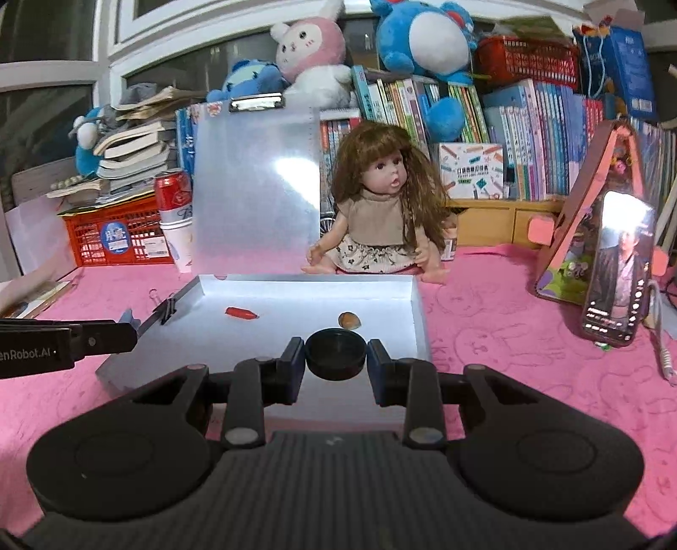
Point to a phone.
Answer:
(618, 271)

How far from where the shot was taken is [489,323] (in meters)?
0.33

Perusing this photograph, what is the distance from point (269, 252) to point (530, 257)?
1.468ft

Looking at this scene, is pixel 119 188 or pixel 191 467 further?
pixel 119 188

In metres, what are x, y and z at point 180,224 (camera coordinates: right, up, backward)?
(-0.266, 0.079, -0.496)

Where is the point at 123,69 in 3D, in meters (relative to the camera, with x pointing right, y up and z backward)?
(-0.637, 0.604, -0.643)

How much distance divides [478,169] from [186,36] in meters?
0.79

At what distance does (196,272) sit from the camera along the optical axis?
50.6 centimetres

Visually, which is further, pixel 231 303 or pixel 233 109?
pixel 233 109

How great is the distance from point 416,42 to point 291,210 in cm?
38.2

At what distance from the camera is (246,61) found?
0.56 metres

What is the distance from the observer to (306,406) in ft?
0.79

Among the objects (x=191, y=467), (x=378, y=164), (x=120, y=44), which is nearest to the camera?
(x=191, y=467)

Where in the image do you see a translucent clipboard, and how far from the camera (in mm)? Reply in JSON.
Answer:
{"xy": [258, 191], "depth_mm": 507}

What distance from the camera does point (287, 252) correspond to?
19.80 inches

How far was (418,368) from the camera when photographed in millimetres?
90

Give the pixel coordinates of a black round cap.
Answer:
[335, 353]

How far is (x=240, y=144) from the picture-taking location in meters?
0.50

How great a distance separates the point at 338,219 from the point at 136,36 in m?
0.82

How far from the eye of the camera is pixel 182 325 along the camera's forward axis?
36.0 centimetres

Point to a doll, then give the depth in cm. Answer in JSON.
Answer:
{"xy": [381, 212], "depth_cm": 45.9}
